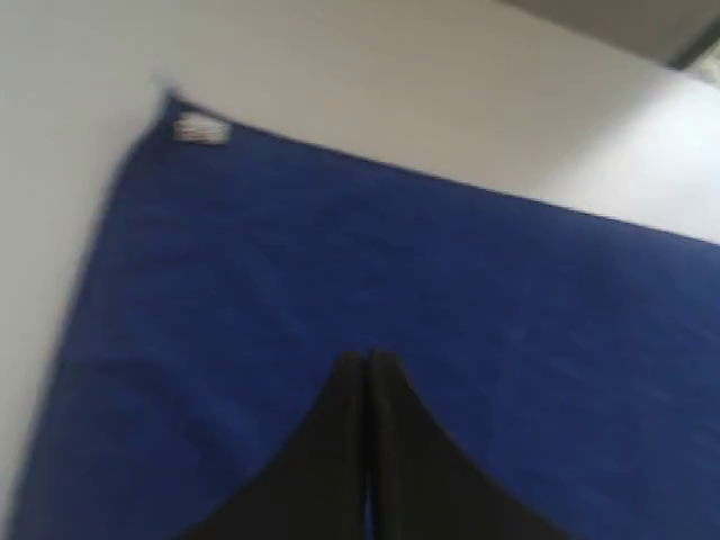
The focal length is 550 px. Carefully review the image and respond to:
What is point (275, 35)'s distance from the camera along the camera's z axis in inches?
17.13

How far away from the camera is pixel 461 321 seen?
33.8cm

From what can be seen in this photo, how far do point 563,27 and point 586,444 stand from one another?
48.5 cm

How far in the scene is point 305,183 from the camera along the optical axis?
360 mm

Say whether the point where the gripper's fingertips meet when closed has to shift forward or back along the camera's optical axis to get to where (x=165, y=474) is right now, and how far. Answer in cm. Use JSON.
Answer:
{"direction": "forward", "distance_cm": 12.4}

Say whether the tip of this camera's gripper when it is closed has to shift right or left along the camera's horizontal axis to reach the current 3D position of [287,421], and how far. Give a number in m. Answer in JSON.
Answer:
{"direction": "left", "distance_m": 0.037}

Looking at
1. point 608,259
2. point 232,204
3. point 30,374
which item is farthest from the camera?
point 608,259

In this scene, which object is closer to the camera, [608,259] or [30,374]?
[30,374]

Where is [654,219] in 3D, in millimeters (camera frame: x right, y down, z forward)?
(250, -21, 472)

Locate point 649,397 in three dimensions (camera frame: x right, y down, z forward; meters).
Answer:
(0.185, 0.097, 0.356)

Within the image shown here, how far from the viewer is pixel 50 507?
0.221 metres

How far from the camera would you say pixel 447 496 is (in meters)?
0.067

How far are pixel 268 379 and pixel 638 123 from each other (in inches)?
18.18

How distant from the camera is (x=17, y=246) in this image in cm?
27.5

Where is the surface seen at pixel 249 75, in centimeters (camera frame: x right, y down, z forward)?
(-7.8, -12.1, 39.8)

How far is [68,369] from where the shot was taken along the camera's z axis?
25.3cm

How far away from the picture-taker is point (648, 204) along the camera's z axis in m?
0.480

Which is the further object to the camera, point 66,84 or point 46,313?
point 66,84

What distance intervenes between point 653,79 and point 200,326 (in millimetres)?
584

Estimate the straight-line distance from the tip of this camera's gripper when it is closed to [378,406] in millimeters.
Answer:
29

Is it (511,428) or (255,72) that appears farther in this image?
(255,72)

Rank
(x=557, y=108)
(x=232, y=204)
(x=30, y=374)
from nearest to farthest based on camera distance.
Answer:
(x=30, y=374)
(x=232, y=204)
(x=557, y=108)

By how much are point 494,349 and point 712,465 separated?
0.510 ft

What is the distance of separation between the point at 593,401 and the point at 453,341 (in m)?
0.094

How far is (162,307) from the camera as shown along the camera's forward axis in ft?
0.929

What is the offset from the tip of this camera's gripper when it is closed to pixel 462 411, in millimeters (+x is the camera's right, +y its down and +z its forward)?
(56, 59, 184)

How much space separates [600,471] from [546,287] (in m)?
0.117
